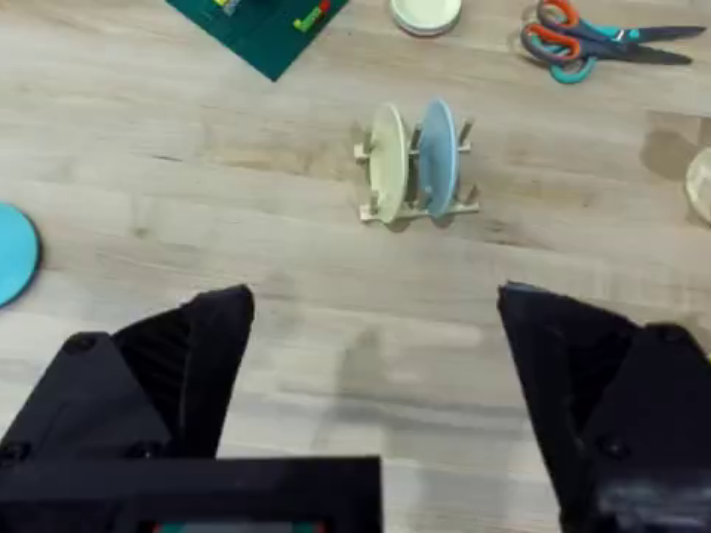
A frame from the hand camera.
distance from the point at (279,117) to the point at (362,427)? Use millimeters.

341mm

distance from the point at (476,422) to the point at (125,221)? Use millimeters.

417mm

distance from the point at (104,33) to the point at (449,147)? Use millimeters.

417mm

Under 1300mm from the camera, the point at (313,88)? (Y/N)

Y

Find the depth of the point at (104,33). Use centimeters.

61.0cm

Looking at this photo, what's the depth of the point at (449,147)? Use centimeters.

47.8cm

